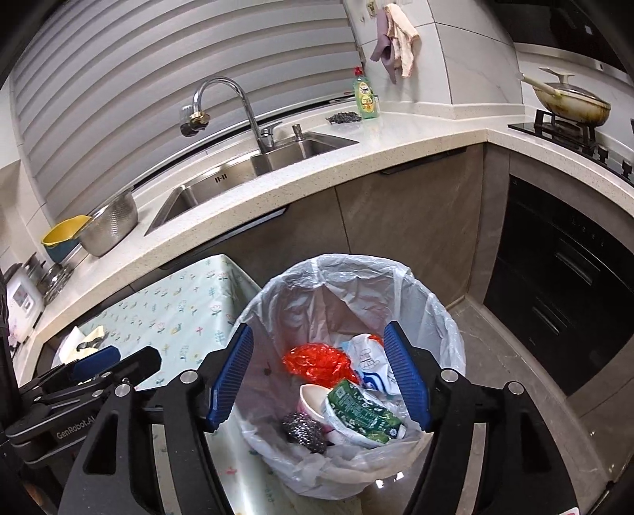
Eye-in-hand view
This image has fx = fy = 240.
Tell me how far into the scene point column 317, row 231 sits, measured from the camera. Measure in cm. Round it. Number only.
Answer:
53
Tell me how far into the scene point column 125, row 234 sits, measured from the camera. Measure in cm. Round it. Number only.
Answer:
56
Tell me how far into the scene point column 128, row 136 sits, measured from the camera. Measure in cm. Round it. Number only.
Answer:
67
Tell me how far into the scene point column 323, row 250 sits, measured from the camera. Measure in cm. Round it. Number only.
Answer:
56
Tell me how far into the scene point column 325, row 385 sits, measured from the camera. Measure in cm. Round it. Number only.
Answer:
32
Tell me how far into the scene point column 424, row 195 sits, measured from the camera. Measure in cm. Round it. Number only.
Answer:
57
